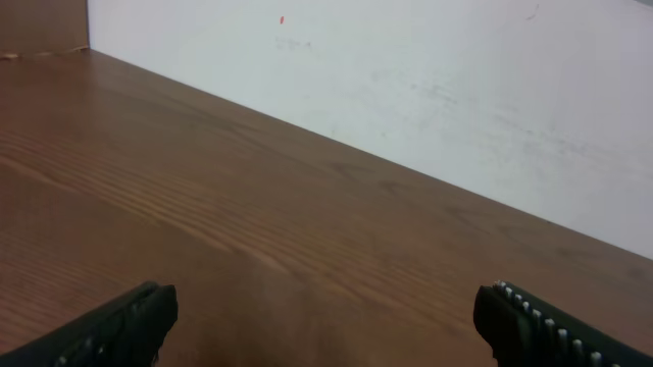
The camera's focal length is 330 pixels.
Camera distance of the spot at x=366, y=184? In cm, please. Leave out the unit.
Answer: 52.0
Camera distance of the spot at x=496, y=43? In cm, please. Leave out the unit.
Answer: 50.6
Camera distance of the spot at x=3, y=97? In cm, please. Leave out the unit.
Answer: 41.4
Camera distance of the spot at x=21, y=260? In cm, please. Leave out the unit.
Answer: 25.1
Camera distance of the spot at x=382, y=50? In cm, please. Leave out the unit.
Answer: 53.7
